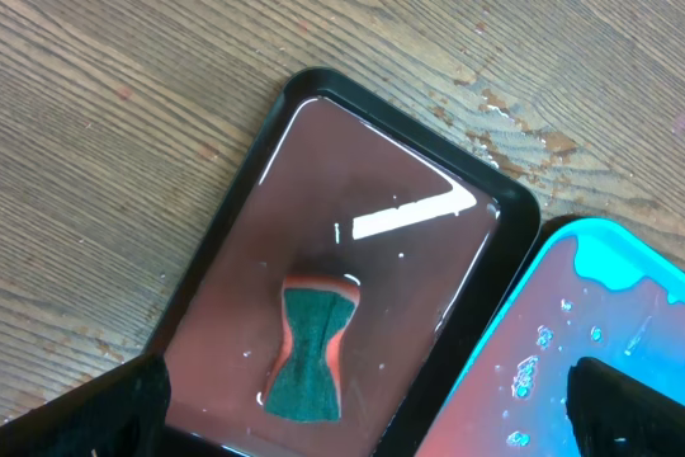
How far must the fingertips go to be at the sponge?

Close to 17.4 cm.

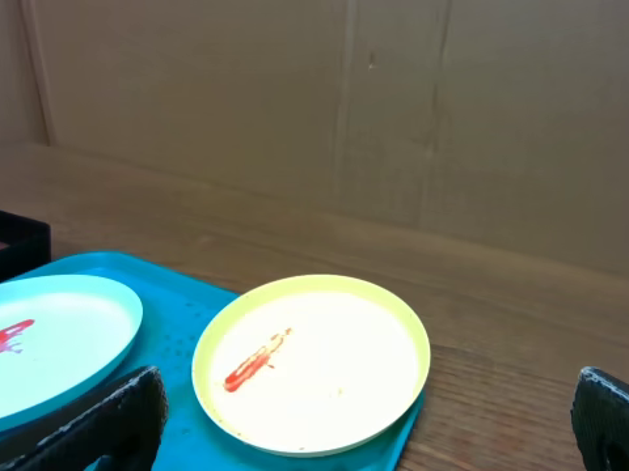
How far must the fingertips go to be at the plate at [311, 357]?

Close to 27.1 cm.

